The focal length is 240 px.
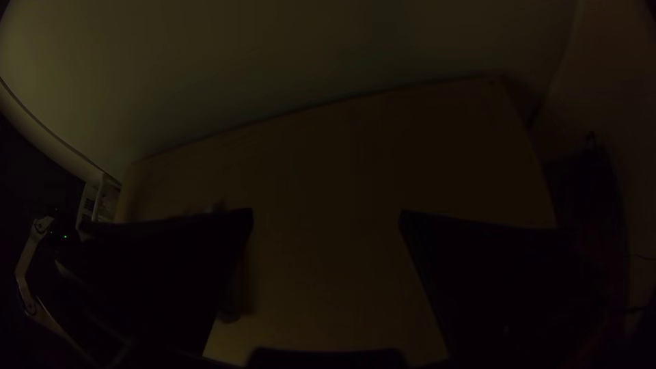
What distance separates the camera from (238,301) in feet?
1.062

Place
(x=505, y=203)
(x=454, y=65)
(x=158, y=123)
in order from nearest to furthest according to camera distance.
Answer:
(x=505, y=203), (x=454, y=65), (x=158, y=123)

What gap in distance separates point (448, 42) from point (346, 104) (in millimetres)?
235

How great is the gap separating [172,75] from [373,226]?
478 mm

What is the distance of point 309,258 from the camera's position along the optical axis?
0.329 meters

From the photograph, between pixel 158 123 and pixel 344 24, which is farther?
pixel 158 123

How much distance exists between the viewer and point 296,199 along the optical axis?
15.16 inches

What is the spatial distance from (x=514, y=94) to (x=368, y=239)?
464 millimetres

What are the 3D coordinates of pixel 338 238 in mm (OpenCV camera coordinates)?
(17, 122, 331)

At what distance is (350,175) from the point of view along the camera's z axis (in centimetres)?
37.4

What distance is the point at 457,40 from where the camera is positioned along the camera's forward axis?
34.8 centimetres

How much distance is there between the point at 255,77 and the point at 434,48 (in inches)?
13.71

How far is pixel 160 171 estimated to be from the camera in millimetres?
574

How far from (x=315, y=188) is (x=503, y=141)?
1.079 feet

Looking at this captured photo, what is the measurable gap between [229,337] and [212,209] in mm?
260

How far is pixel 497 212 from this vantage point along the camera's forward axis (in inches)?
10.46

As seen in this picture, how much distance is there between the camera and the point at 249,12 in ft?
1.003

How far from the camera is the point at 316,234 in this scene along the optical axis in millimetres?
345

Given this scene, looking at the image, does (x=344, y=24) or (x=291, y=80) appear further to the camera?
(x=291, y=80)

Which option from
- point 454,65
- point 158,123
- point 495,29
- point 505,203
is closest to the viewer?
point 505,203

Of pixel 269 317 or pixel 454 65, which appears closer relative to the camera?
pixel 269 317

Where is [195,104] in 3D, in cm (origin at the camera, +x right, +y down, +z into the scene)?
(-30.3, -12.0, 47.5)

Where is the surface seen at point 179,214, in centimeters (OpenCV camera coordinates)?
(-34.7, 13.8, 46.3)
